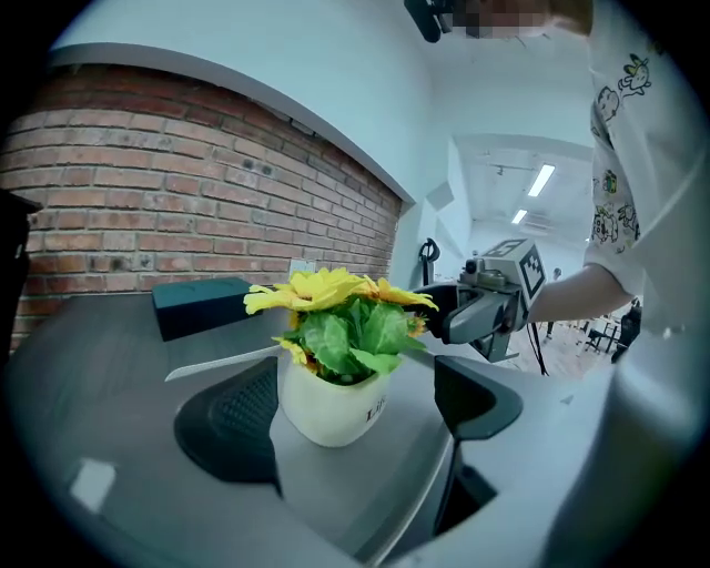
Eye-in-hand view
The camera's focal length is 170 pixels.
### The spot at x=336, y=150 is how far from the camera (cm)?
around 68.5 centimeters

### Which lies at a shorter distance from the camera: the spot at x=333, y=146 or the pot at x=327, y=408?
the pot at x=327, y=408

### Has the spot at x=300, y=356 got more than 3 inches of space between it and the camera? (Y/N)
Y

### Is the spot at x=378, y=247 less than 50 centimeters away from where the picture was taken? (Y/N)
N

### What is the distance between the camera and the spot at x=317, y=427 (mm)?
around 125 millimeters

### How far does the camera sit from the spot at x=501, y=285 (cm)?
around 15.9 centimeters

